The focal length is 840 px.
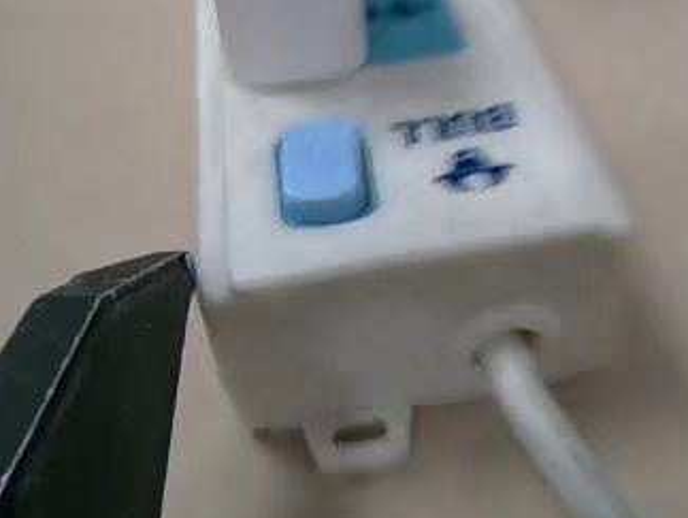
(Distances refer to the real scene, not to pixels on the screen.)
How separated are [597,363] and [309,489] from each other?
0.04m

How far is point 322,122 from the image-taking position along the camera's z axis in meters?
0.12

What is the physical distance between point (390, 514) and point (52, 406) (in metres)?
0.07

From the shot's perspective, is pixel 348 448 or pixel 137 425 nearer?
pixel 137 425

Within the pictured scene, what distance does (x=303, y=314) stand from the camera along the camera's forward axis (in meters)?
0.11

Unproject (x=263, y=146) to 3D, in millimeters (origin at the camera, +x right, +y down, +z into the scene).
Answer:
(-11, -16, 119)

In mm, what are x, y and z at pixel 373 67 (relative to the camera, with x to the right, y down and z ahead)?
(5, -30, 129)

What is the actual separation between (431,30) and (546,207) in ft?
0.15

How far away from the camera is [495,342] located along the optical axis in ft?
0.37

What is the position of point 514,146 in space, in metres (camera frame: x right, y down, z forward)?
(0.023, -0.015, 0.112)

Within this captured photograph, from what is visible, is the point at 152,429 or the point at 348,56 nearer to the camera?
the point at 152,429

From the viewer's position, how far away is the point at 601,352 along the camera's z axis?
4.62 inches

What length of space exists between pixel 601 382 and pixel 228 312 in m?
0.06

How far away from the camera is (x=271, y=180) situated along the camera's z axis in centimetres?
11.4

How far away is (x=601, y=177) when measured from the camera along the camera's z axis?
10.6cm

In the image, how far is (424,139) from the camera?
0.12m

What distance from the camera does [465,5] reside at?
138mm

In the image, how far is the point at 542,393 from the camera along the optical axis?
10.9 cm

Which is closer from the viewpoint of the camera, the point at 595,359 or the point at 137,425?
the point at 137,425

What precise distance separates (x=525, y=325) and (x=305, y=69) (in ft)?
0.17

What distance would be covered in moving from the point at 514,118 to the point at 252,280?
4.4cm
